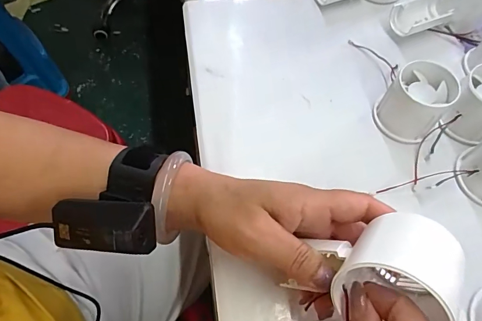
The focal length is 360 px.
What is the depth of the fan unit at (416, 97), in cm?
32.1
